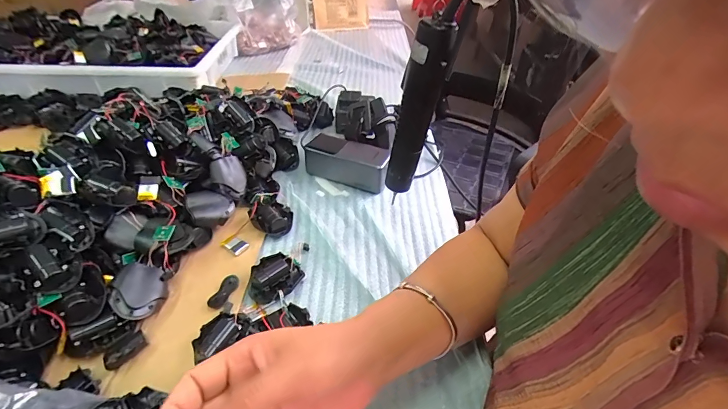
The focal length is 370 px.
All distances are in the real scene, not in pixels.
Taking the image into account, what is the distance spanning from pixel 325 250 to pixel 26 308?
292 millimetres

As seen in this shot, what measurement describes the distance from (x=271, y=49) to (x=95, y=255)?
815mm

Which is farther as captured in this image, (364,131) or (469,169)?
(469,169)

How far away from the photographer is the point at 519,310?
255 millimetres

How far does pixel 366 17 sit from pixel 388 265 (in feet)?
3.15

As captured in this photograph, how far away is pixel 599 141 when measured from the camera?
0.24m

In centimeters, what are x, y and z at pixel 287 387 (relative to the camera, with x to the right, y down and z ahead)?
(-4.4, 10.6, 21.5)

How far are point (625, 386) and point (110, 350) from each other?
41.6cm

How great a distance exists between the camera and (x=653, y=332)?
0.575 ft

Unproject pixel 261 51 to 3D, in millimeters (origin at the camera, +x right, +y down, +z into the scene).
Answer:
(-285, -426, 1032)

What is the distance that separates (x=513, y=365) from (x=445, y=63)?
0.26 meters

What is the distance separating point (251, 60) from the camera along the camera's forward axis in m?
1.00

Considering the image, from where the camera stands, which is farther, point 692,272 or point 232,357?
point 232,357

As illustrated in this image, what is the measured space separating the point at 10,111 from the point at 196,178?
1.724 ft

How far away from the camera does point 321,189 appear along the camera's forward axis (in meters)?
0.56

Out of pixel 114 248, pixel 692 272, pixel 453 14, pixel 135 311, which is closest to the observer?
pixel 692 272

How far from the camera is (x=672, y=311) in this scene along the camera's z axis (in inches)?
6.67

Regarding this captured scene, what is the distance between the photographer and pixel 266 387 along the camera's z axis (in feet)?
0.69

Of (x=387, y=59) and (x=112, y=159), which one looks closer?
(x=112, y=159)

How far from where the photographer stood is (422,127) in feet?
1.30

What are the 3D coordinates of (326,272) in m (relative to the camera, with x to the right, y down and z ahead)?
(-0.045, 0.081, 0.441)

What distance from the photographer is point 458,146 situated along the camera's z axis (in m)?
1.25

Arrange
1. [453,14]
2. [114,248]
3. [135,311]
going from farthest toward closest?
[114,248], [135,311], [453,14]
